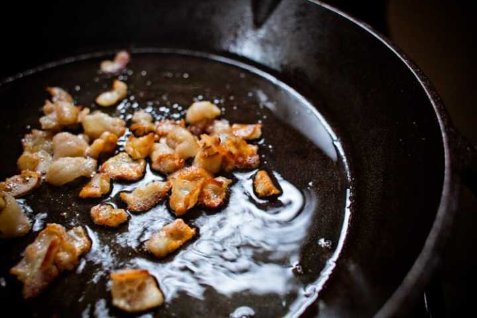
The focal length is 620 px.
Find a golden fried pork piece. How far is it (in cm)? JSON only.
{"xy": [50, 257], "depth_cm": 28.3}
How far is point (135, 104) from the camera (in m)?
0.378
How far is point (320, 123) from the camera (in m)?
0.372
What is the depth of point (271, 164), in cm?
34.0
